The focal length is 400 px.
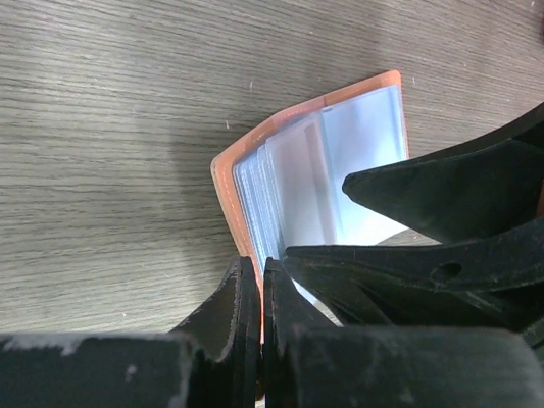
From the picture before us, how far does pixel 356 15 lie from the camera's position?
0.22m

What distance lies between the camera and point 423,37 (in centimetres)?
25.5

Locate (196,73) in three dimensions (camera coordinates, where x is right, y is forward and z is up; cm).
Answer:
(-3.4, 18.0, 5.8)

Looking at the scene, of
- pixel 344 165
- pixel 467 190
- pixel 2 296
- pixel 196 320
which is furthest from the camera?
pixel 344 165

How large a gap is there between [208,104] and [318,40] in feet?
0.23

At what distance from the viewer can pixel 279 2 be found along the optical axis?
0.20 metres

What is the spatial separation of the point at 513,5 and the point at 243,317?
32.9 cm

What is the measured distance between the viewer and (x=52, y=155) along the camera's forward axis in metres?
0.15

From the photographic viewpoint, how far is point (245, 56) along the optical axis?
0.629 feet

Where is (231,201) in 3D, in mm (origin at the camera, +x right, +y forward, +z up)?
(-18, 174, 1)

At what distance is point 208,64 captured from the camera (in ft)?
0.60

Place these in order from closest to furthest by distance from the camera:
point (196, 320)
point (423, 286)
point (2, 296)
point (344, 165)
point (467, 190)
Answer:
point (196, 320) < point (423, 286) < point (2, 296) < point (467, 190) < point (344, 165)

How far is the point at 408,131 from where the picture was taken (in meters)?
0.27

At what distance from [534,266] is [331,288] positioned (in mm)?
83

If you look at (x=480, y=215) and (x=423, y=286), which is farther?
(x=480, y=215)

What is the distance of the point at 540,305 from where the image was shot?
0.334 ft

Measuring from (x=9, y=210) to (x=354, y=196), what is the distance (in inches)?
6.31

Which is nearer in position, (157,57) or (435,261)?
(435,261)

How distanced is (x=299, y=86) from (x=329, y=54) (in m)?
0.03

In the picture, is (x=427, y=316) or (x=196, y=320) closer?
(x=196, y=320)

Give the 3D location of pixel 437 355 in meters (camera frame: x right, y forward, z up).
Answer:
(0.014, 0.032, -0.012)

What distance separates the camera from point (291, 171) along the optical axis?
0.641 ft

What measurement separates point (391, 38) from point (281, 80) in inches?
3.27
